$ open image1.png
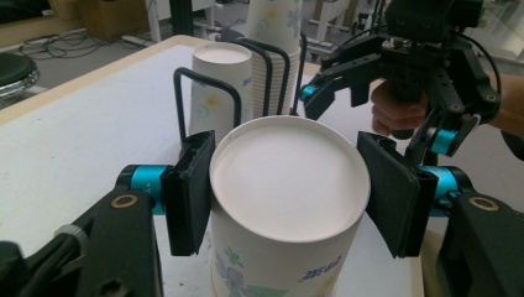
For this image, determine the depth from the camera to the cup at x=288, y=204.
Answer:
79 millimetres
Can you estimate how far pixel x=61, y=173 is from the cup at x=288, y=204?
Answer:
313 millimetres
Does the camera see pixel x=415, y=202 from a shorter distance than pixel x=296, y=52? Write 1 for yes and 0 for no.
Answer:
1
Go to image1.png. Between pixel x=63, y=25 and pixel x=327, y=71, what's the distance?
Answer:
2808 millimetres
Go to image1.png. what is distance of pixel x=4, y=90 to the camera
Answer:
834 millimetres
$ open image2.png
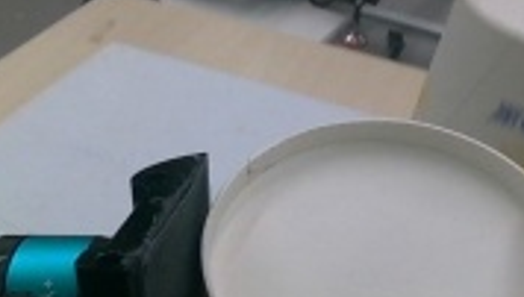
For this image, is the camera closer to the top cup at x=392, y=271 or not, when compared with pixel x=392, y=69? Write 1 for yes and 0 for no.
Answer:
1
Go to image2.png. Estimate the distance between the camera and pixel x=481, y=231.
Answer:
86 millimetres
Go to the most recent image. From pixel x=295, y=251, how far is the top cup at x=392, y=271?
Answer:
13 millimetres
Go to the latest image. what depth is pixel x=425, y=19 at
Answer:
1955 millimetres
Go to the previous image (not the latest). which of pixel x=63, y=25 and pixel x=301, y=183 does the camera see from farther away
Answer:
Pixel x=63, y=25
